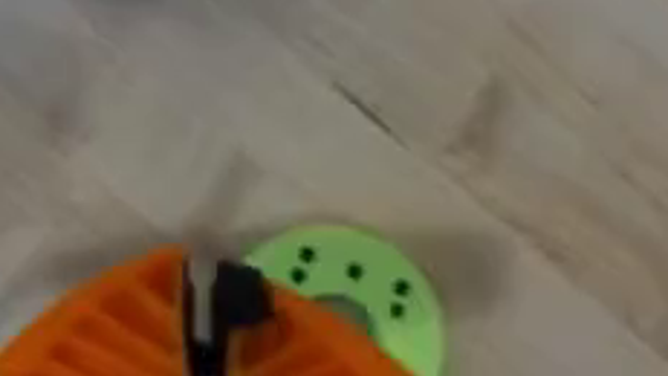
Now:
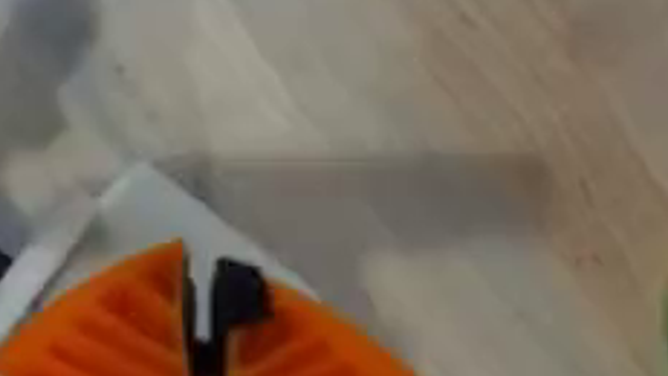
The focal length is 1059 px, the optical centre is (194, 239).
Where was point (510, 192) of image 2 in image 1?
[23, 277]
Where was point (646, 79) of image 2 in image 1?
[119, 142]
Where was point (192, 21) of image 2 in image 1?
out of view
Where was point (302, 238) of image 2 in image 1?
out of view
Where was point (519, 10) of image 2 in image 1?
out of view
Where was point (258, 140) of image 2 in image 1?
out of view
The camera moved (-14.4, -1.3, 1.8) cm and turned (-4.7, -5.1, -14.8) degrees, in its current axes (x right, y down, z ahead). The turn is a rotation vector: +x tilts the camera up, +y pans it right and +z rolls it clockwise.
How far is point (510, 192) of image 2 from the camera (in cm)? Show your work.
Match in image 1: (23, 277)
Lens distortion: small
Corrected for the turn = (23, 277) rotated by (4.7, 5.1, 14.8) degrees = (125, 159)
Disparity in x = 125 − 510 = -385 px
Pixels from centre = 125 − 194 = -69 px
Depth = (focal length × move right − pixels from centre × move ahead) / disparity = (1059 × (-14.4) − (-69) × 1.8) / (-385) = (-15249.6 − (-124.2)) / (-385) = -15125.4 / (-385) = 39.3 cm
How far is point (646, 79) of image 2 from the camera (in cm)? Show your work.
Match in image 1: (119, 142)
Lens distortion: small
Corrected for the turn = (119, 142) rotated by (4.7, 5.1, 14.8) degrees = (251, 51)
Disparity in x = 251 − 646 = -395 px
Pixels from centre = 251 − 194 = 57 px
Depth = (focal length × move right − pixels from centre × move ahead) / disparity = (1059 × (-14.4) − 57 × 1.8) / (-395) = (-15249.6 − 102.6) / (-395) = -15352.2 / (-395) = 38.9 cm
